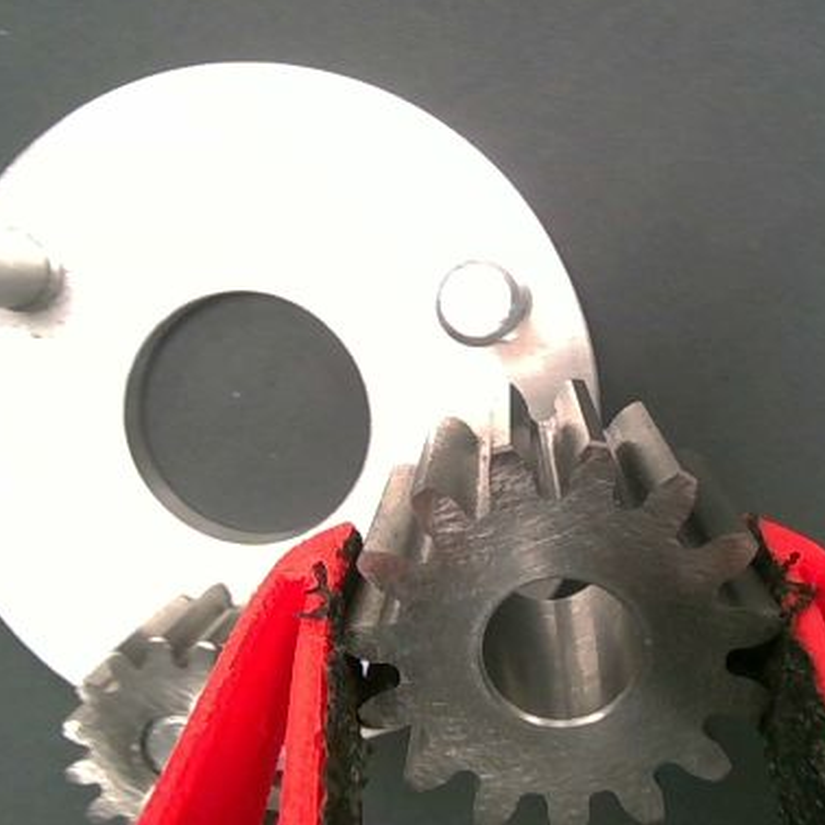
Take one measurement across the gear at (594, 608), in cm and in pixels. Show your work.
Real size ≈ 3.5 cm
Edge pixels: (397, 667), (750, 562)
Size in pixels = √((750 - 397)² + (667 - 562)²) = 368 px
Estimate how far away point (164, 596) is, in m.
0.166
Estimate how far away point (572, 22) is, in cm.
15.8
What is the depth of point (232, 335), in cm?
16.6
